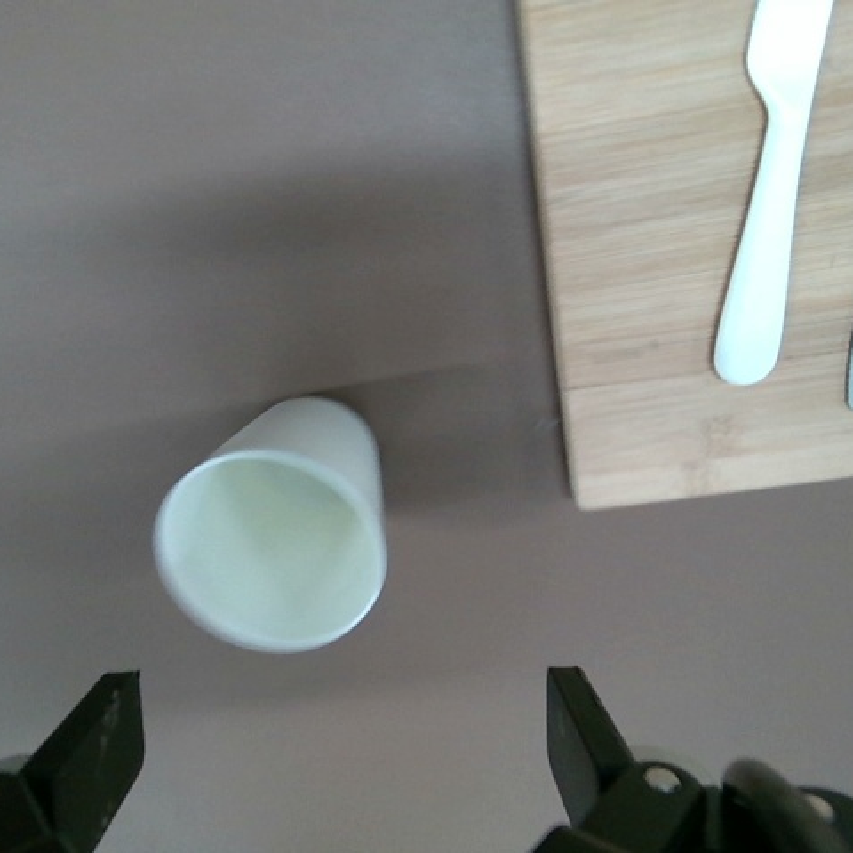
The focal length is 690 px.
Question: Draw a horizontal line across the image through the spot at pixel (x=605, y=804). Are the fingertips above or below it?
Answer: In the image, the fingertips are above the spot at pixel (x=605, y=804).

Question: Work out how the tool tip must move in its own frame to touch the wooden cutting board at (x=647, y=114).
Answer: Go 10.0 centimeters to the right, 15.9 centimeters up and 8.9 centimeters forward.

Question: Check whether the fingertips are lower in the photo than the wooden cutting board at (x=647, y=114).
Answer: Yes.

